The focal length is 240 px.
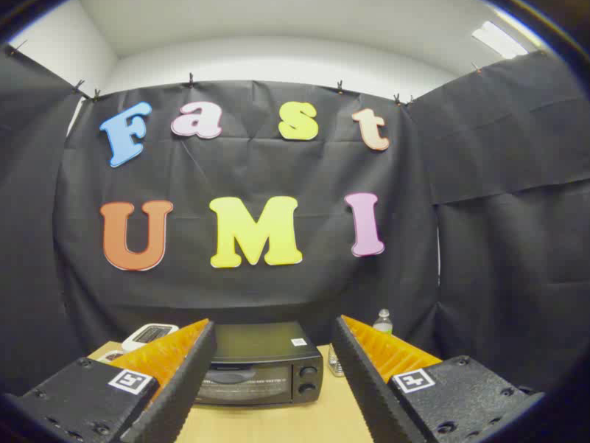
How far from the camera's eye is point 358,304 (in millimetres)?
897

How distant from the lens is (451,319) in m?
0.847

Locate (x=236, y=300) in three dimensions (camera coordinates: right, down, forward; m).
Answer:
(-0.204, 0.317, 0.772)

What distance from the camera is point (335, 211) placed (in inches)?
37.84

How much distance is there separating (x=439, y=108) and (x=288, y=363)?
4.658ft

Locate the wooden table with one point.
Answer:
(277, 438)

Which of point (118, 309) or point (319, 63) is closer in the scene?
point (118, 309)

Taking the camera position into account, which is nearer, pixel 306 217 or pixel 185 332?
pixel 185 332

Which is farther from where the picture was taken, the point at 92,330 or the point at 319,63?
the point at 319,63

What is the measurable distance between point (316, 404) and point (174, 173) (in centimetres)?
99.7

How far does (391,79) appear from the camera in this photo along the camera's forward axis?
3.977 ft

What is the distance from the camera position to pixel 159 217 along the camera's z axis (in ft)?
2.557

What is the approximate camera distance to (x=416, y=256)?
3.195 ft

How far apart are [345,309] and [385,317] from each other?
306mm

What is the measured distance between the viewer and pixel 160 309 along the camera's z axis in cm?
68.5

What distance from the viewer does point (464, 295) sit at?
815mm

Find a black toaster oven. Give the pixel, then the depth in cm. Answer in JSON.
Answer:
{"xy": [261, 363], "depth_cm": 36.9}

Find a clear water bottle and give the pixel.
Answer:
(382, 322)

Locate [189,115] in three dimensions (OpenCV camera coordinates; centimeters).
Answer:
(-46.6, -56.0, 89.7)

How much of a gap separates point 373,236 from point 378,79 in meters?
1.187
